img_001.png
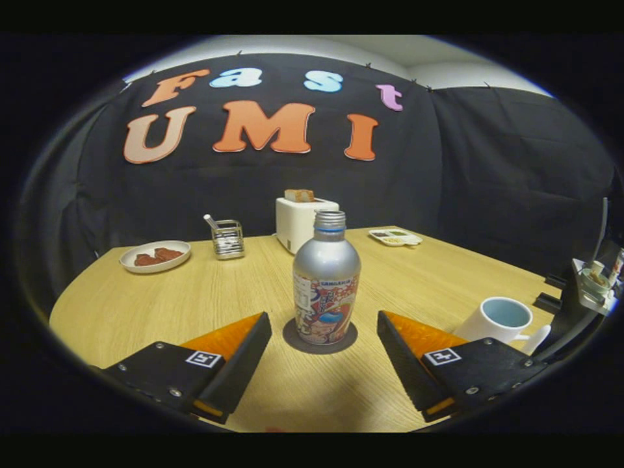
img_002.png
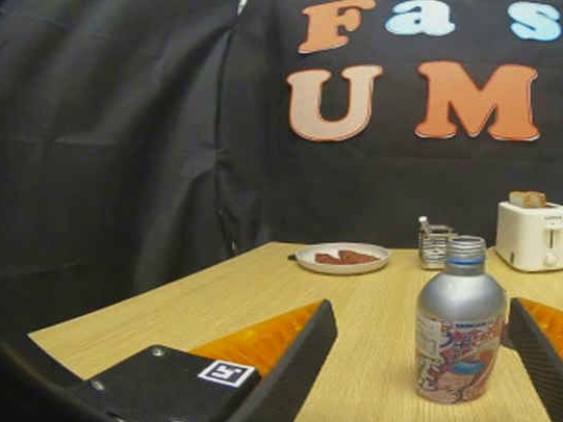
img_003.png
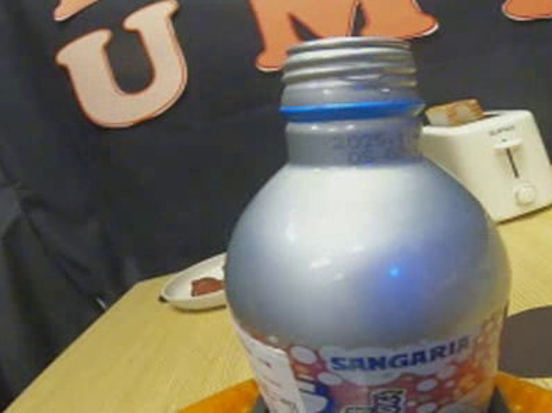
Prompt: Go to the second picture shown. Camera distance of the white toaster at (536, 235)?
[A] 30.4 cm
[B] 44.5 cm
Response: [B]

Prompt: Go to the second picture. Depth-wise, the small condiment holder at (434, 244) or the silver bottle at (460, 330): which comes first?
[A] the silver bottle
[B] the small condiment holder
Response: [A]

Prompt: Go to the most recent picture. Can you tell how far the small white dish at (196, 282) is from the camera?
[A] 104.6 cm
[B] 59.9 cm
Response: [B]

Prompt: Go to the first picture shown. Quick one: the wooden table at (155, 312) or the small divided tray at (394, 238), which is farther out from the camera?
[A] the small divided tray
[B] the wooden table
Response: [A]

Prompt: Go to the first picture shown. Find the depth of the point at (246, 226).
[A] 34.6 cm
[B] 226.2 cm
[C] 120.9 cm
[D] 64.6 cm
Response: [D]

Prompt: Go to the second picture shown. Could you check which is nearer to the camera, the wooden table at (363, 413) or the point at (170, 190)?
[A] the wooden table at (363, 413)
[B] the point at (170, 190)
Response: [A]

